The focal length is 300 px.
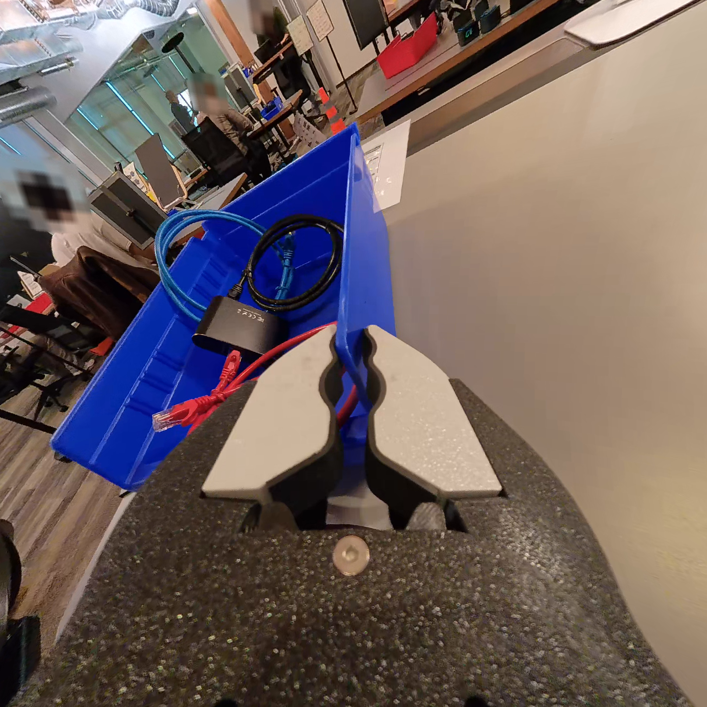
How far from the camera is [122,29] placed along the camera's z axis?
4.883 metres

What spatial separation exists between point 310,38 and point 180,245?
13.481ft

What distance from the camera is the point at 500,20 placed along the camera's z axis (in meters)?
1.191

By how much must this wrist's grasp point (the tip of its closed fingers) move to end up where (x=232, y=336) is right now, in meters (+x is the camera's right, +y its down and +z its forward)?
(-0.107, -0.005, 0.118)

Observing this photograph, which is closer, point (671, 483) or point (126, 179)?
point (671, 483)

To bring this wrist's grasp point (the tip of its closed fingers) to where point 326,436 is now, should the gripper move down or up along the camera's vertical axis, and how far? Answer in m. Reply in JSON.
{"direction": "down", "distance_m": 0.031}

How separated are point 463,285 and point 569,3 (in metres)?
1.715

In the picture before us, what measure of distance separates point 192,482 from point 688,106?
40.3 cm

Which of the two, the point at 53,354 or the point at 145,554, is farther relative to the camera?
the point at 53,354

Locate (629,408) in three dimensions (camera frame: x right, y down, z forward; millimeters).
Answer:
(131, 26, 140)

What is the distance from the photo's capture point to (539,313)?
0.626 feet

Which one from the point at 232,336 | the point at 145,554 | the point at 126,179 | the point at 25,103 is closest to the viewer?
the point at 145,554

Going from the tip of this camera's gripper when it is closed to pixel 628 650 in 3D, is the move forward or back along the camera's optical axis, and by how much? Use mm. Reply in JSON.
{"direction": "back", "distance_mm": 101}

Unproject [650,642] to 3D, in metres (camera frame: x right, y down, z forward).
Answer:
(0.101, 0.098, 0.101)

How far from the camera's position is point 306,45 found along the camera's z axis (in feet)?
13.125

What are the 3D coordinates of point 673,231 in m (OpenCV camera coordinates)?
(0.193, -0.074, 0.179)

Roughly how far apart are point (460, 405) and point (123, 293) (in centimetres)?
213.4

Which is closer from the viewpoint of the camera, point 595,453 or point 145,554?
point 145,554

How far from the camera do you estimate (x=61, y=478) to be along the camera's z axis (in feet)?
7.455

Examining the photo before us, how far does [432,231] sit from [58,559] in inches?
102.55

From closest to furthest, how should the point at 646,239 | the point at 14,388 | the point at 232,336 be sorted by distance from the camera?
the point at 646,239 < the point at 232,336 < the point at 14,388

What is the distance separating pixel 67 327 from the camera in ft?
8.406

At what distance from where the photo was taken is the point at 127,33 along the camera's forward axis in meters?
4.924

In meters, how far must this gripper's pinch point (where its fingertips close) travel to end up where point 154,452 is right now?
0.192

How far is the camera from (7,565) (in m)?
0.176

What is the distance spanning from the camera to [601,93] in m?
0.295

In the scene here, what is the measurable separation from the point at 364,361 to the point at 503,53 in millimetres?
1827
